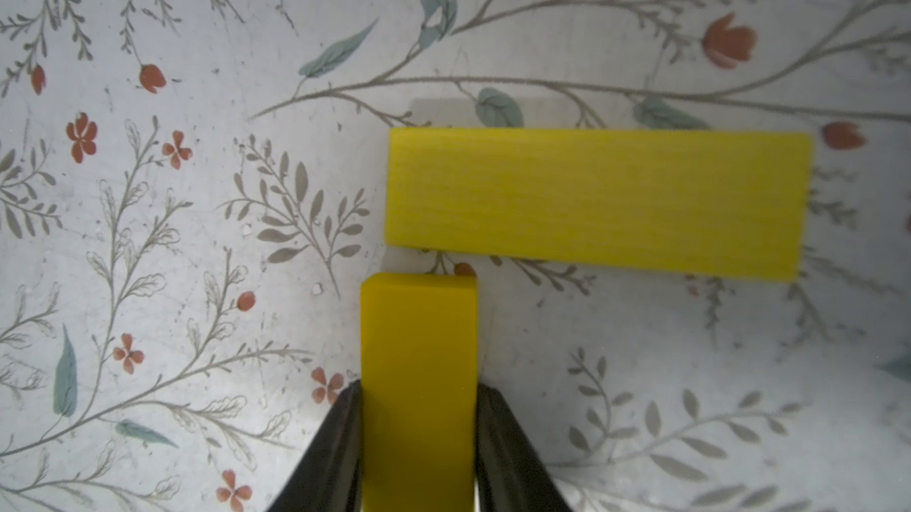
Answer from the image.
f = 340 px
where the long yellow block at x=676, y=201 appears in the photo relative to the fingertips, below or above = Above.
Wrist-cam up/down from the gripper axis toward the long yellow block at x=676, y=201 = Up.
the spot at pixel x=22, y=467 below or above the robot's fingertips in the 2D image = Below.
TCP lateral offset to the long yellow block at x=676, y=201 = Right by 5 centimeters.
